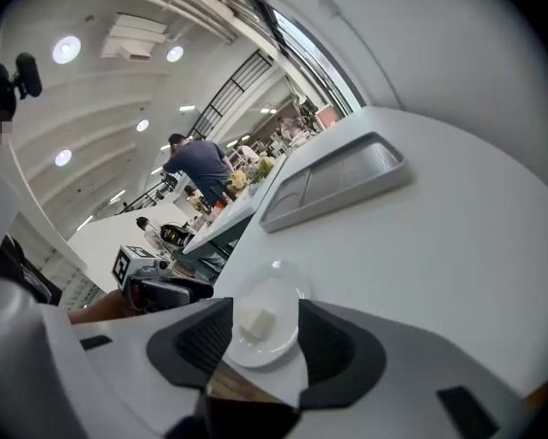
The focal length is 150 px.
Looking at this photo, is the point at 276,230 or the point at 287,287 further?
the point at 276,230

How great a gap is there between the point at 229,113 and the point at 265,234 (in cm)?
559.5

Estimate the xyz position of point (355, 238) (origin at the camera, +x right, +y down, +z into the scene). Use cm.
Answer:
(10.5, 2.4, 17.7)

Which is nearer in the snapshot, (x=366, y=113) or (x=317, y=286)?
(x=317, y=286)

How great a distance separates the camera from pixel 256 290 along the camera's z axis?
8.71 inches

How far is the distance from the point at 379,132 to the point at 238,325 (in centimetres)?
55.4

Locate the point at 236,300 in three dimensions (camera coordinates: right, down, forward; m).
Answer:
(-0.064, 0.141, 0.228)

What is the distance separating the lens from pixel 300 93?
10.341 feet

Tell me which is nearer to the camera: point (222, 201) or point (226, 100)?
point (222, 201)

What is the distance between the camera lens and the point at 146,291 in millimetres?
169

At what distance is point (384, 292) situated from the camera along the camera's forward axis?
109mm

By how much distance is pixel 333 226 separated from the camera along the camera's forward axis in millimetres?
220

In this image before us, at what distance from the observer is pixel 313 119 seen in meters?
3.33

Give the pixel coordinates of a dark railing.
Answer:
(240, 85)

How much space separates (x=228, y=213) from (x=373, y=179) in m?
0.72

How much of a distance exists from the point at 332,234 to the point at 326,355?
0.565 feet

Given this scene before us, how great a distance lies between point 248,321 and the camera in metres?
0.17

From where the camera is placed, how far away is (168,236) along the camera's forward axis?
1.69 m
